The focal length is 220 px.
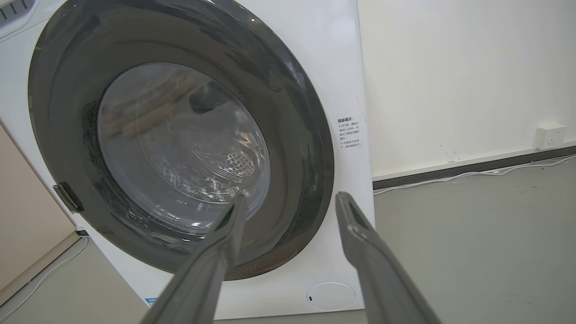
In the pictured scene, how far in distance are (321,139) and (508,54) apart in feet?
2.293

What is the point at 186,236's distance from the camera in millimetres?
408

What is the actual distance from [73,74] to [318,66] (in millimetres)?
296

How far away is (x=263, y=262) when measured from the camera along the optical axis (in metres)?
0.371

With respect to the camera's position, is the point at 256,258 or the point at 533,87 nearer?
the point at 256,258

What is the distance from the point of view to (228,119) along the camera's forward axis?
335mm

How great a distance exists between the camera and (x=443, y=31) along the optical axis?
1.882ft

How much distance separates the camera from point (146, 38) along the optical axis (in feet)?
0.765

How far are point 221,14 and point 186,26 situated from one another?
38 mm

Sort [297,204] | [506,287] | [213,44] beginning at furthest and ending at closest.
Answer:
[506,287] → [297,204] → [213,44]

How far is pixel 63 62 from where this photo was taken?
24.1cm

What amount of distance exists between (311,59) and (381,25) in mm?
454

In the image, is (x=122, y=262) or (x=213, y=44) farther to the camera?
(x=122, y=262)

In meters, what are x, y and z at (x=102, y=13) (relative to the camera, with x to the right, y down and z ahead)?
(-0.190, -0.154, 0.214)

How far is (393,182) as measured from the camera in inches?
32.08

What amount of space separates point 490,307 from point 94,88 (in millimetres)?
788

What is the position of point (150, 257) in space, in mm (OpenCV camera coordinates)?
(-262, 179, 414)

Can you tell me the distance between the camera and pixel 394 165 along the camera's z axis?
780 millimetres

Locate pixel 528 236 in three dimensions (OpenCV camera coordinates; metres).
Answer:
(0.612, 0.187, 0.532)

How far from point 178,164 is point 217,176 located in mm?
71

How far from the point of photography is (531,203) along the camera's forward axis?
612 millimetres

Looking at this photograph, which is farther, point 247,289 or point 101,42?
point 247,289

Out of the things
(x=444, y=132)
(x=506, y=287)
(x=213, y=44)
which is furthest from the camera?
(x=444, y=132)
